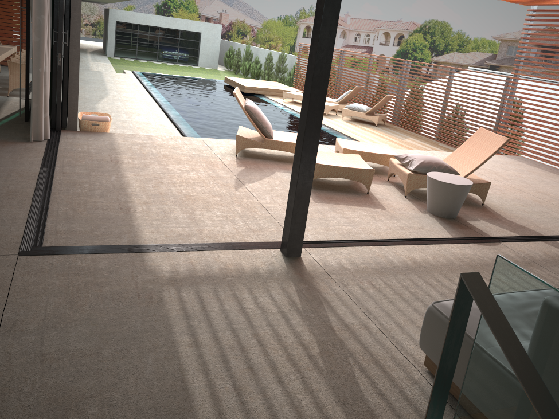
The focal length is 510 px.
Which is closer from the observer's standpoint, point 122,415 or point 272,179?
point 122,415

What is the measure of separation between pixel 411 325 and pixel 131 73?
15.7 m

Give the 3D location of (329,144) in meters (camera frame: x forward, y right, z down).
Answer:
(9.85, 0.99, -1.28)

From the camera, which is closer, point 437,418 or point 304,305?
point 437,418

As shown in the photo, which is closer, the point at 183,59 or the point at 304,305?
the point at 304,305

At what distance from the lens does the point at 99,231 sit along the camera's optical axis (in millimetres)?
3825

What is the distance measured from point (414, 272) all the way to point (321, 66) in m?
1.69

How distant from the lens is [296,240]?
3.78m

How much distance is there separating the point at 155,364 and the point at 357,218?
288 cm

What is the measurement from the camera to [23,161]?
5092 millimetres

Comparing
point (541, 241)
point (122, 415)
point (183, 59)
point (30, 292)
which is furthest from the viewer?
point (183, 59)

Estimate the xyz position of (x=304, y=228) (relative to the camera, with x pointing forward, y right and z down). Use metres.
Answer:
(3.76, 0.18, 0.14)

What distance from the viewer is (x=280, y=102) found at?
14.8m

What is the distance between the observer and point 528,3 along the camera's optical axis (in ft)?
29.5

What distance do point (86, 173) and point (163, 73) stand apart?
21.0 meters

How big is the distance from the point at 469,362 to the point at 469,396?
4.6 inches

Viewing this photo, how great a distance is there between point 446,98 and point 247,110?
691cm

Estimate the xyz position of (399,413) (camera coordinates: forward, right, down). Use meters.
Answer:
(2.37, 0.54, 0.92)

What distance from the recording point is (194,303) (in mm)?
3015

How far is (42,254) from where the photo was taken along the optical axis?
10.9 feet

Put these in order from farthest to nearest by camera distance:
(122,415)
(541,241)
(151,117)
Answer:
(151,117)
(541,241)
(122,415)

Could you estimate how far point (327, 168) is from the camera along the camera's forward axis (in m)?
5.62

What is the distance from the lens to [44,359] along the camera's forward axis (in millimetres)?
2385
